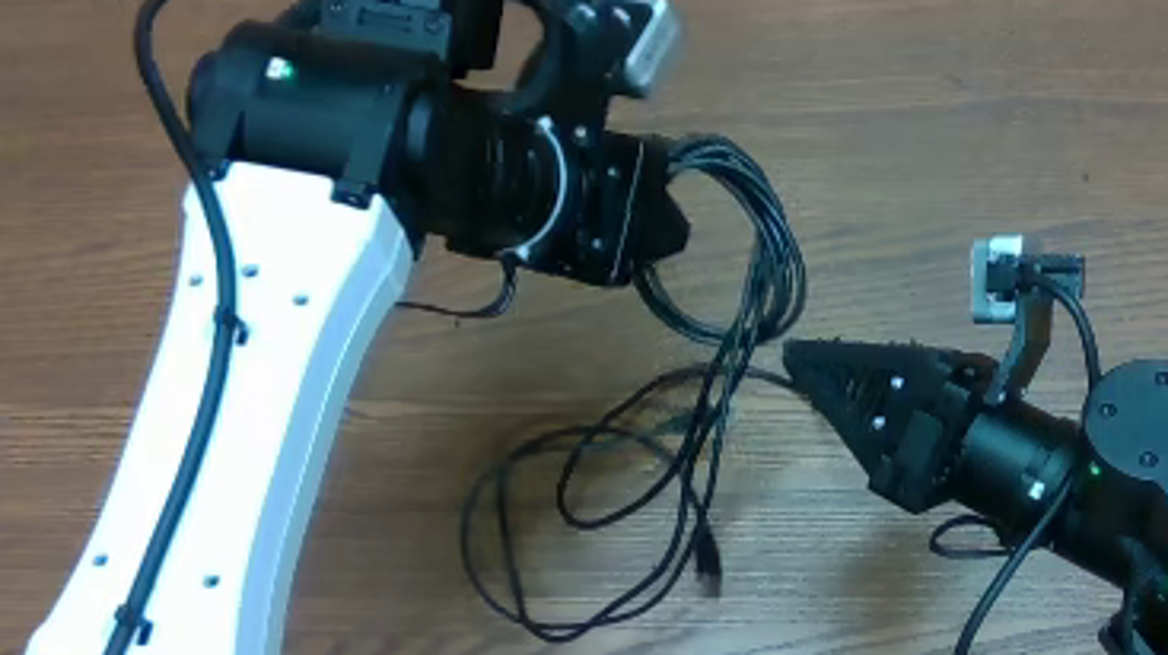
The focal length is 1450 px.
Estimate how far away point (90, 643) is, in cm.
41.9
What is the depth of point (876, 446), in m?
0.687
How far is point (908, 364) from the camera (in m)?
0.676
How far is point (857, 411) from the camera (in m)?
0.716
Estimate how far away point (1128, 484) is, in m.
0.574
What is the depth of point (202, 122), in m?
0.476
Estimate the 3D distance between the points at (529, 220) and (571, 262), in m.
0.032
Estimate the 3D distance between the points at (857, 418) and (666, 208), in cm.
13.8
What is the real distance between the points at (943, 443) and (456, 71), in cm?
25.8
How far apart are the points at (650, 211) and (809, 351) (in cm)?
10.3
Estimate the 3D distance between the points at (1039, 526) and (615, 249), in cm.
22.6
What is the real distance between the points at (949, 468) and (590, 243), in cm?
19.2
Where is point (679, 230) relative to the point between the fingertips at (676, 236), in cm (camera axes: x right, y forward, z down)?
0.2, -0.6, -0.2
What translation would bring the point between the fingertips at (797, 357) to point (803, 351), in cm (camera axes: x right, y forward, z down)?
0.3, -0.7, -0.3
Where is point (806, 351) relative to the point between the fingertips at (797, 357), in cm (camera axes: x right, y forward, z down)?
0.4, -0.8, -0.3
